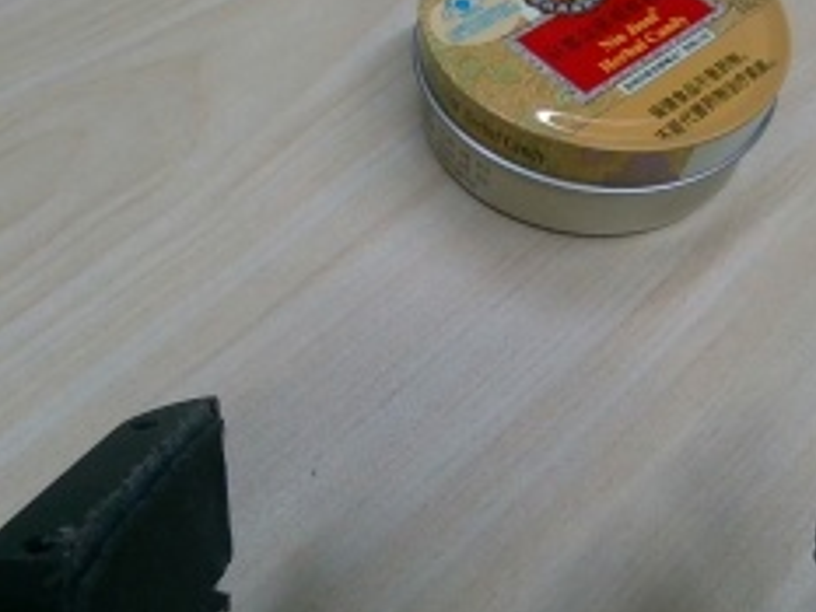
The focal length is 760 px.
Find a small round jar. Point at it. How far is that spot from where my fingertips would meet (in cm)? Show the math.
Where the fingertips would meet: pixel (527, 435), depth: about 11.2 cm
Small round jar: pixel (600, 78), depth: about 13.4 cm
Ahead = object depth - fingertip depth = 13.4 - 11.2 = 2.2 cm
Right of the fingertips: about 1.5 cm
Down from the fingertips: about -6.2 cm
Total distance = sqrt(ahead^2 + right^2 + down^2) = sqrt(2.2^2 + 1.5^2 + (-6.2)^2) = 6.7 cm
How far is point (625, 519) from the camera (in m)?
0.123
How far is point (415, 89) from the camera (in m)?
0.163
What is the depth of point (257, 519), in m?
0.121
